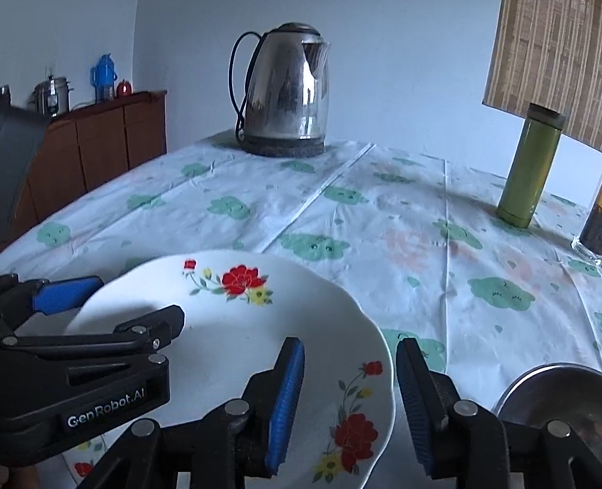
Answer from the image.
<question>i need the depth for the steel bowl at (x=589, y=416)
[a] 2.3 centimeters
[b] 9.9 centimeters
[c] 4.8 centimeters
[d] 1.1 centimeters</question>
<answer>[b] 9.9 centimeters</answer>
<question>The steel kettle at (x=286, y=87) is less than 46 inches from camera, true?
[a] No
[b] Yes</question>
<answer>[b] Yes</answer>
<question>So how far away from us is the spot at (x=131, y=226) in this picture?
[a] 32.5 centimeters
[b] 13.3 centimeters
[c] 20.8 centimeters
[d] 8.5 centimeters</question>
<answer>[a] 32.5 centimeters</answer>
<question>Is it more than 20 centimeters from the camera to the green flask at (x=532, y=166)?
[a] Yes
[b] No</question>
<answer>[a] Yes</answer>
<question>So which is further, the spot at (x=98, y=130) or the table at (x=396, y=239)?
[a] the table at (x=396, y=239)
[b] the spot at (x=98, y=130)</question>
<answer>[b] the spot at (x=98, y=130)</answer>
